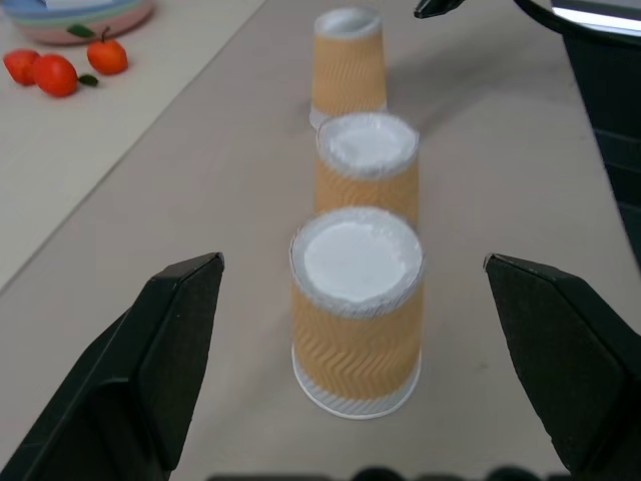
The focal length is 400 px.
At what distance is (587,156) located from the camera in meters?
0.302

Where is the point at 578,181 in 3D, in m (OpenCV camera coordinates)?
(0.187, -0.044, 0.285)

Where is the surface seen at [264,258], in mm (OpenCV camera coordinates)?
(-36, 10, 254)

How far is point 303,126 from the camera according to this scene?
349mm

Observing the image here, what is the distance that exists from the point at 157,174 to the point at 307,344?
0.226 meters

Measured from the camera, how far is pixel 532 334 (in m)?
0.080

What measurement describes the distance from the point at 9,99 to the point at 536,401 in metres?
0.546

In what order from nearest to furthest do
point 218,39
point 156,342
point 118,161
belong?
point 156,342
point 118,161
point 218,39

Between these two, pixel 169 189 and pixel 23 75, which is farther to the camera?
pixel 23 75

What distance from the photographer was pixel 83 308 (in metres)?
0.240

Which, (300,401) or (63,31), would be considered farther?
(63,31)

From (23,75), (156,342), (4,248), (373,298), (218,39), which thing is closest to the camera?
(156,342)

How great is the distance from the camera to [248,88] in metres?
0.404

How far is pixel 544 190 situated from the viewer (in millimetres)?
280

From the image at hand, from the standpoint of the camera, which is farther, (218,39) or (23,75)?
(218,39)

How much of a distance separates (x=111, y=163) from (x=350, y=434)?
0.290 meters

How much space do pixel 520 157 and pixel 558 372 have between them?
0.273m

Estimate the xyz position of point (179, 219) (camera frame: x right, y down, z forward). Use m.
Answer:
(-0.101, -0.016, 0.283)

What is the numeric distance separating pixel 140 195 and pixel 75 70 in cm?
22.6

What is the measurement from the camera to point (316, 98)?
1.061 ft

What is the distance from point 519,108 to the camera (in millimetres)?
348

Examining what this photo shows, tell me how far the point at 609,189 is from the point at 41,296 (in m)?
0.392

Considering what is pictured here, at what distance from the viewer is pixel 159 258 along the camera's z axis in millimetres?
261
